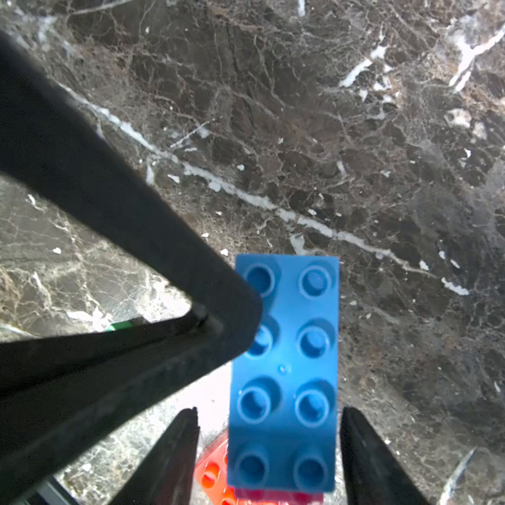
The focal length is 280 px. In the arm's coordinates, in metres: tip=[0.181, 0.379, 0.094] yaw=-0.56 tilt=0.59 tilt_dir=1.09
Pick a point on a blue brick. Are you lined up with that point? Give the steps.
Blue brick: pixel (283, 349)
Going straight down, the gripper lands at: (268, 421)
Error right in the picture ≈ 0.005 m
Error up in the picture ≈ 0.024 m
Picture right, in the arm's axes = (cos(yaw), sin(yaw)) = (cos(-0.56), sin(-0.56)) = (0.847, -0.531)
Picture up, in the arm's axes = (-sin(yaw), cos(yaw)) = (0.531, 0.847)
Move = error right × picture right + error up × picture up = 0.005 × (0.847, -0.531) + 0.024 × (0.531, 0.847) = (0.017, 0.018) m
Target = tip + move = (0.181, 0.379) + (0.017, 0.018) = (0.198, 0.397) m
Distance to move = √(0.017² + 0.018²) = 0.025 m
Lined up (within 0.02 m)? 0.025 ≥ 0.02, so no
